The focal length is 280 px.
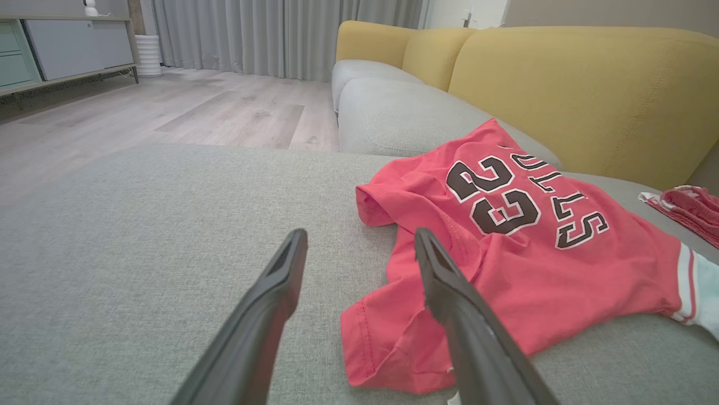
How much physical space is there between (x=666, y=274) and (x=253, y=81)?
11.098ft

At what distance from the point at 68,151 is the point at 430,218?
1.634m

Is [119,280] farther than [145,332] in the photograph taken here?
Yes

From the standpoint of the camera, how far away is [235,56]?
10.565 ft

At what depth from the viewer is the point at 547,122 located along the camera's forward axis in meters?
0.828

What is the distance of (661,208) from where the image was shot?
1.294 ft

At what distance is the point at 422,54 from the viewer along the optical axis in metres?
2.003

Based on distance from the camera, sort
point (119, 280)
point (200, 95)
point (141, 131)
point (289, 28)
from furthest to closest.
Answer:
1. point (289, 28)
2. point (200, 95)
3. point (141, 131)
4. point (119, 280)

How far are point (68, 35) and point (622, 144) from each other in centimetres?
278.9

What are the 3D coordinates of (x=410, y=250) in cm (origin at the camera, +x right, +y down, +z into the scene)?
(4.2, 2.9, 22.5)

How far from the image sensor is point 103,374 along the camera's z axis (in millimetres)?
144

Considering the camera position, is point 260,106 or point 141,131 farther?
point 260,106

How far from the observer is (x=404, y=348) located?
14.9 centimetres

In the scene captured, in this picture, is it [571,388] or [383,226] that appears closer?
[571,388]

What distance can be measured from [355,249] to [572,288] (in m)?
0.180

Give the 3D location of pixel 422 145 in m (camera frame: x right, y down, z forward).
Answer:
(0.147, -0.163, 0.645)

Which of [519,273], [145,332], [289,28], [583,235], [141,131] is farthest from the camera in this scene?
[289,28]

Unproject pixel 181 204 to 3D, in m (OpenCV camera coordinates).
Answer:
(-0.179, -0.010, 0.271)

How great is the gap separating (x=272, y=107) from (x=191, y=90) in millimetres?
806

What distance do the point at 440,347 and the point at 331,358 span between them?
2.65 inches

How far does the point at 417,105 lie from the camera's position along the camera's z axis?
0.893 meters

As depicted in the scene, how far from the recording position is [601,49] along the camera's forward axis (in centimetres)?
67.6

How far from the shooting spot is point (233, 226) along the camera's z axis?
24.9 centimetres
